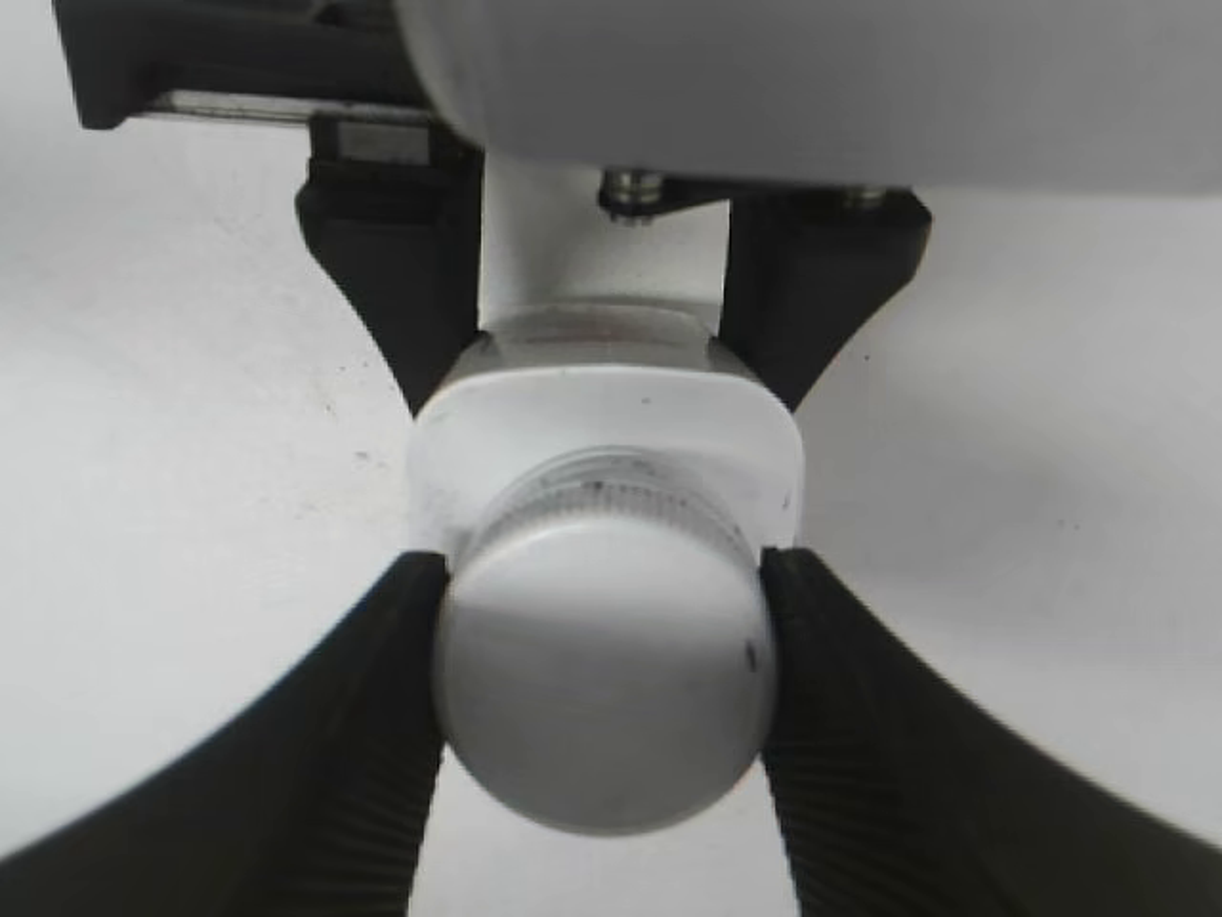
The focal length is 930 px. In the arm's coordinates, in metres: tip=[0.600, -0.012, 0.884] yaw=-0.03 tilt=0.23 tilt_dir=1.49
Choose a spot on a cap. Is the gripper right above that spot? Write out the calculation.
Cap: pixel (606, 698)
Going straight down, the gripper lands at: (606, 620)
Gap right in the image ≈ 0.000 m
Gap up in the image ≈ -0.001 m
Image right, in the arm's axes = (cos(yaw), sin(yaw)) = (cos(-0.03), sin(-0.03)) = (1.000, -0.030)
Image up, in the arm's axes = (-sin(yaw), cos(yaw)) = (0.030, 1.000)
Move = gap right * image right + gap up * image up = 0.000 * (1.000, -0.030) + (-0.001) * (0.030, 1.000) = (0.000, -0.001) m
Target = tip + move = (0.600, -0.012) + (0.000, -0.001) = (0.600, -0.013) m
Distance to move = sqrt(0.000^2 + (-0.001)^2) = 0.001 m
Lined up (within 0.02 m)? 0.001 < 0.02, so yes
